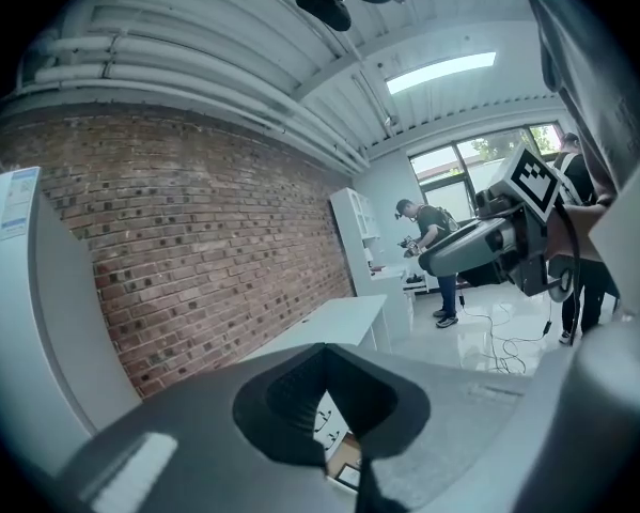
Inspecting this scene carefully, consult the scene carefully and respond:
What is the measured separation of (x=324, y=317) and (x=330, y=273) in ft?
2.079

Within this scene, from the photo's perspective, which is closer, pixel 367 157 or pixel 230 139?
pixel 230 139

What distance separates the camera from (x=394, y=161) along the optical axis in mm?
2594

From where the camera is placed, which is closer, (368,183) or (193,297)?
(193,297)

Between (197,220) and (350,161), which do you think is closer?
(197,220)

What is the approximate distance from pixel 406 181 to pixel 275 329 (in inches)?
119.21

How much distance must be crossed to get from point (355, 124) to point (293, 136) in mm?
1174

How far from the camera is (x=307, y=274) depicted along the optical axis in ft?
4.758

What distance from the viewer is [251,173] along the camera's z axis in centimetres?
117.8

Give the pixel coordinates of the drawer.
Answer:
(346,461)

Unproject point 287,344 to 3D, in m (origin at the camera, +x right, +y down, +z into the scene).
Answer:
(-0.198, 0.540, 0.903)

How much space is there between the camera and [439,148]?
2.297 meters

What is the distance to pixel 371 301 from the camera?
1.254 m

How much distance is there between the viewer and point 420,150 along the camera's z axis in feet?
8.021

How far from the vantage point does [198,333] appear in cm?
67.2

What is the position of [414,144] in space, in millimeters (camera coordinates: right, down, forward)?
(1671, -2024, 2340)

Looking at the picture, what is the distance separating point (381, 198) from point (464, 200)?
155.9cm

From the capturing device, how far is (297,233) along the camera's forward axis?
1464 mm
